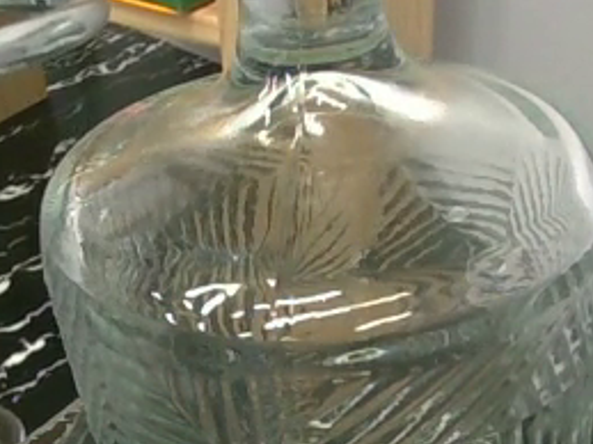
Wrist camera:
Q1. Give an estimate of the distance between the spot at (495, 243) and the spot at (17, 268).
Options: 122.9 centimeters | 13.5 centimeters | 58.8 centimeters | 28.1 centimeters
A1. 58.8 centimeters

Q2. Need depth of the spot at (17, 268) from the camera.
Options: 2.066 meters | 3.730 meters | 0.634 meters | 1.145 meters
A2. 0.634 meters

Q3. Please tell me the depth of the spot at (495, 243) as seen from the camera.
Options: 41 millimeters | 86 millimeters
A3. 86 millimeters

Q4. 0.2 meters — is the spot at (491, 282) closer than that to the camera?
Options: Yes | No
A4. Yes

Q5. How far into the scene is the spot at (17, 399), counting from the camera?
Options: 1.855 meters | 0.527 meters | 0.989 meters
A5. 0.527 meters

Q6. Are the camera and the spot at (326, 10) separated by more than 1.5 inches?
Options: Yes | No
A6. Yes

